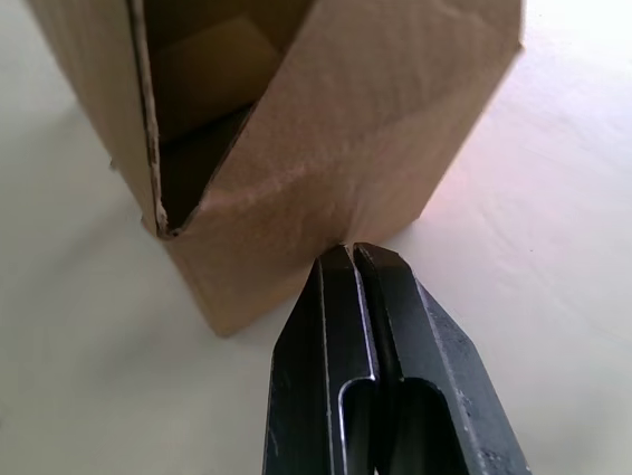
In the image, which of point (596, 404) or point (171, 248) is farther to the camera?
point (596, 404)

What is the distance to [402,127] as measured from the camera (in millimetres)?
74

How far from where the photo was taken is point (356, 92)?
6.4cm

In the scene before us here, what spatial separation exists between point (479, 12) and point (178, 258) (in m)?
0.060

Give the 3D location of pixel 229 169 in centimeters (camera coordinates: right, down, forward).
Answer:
(-1.2, -0.9, 6.0)

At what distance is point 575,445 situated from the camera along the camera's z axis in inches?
3.96

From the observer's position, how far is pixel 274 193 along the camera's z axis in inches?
2.66

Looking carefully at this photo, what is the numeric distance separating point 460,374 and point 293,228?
0.120 feet

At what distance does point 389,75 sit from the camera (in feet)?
0.212

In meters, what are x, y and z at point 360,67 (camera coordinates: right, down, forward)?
(0.006, -0.024, 0.061)

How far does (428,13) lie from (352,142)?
2.1 cm

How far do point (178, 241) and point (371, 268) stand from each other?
35mm

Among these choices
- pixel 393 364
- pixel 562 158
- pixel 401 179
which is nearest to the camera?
pixel 393 364

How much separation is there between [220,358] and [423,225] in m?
0.067

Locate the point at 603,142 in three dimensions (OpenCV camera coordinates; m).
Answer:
(0.094, -0.031, 0.145)

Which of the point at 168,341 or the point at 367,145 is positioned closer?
the point at 367,145

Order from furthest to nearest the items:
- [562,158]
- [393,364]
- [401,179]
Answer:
[562,158], [401,179], [393,364]

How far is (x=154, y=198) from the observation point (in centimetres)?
6.1

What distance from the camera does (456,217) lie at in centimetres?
12.9

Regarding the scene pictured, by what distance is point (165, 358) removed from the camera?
102mm

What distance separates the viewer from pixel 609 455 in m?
0.100

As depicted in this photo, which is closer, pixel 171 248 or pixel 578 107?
pixel 171 248

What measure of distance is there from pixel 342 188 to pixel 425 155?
0.022 meters
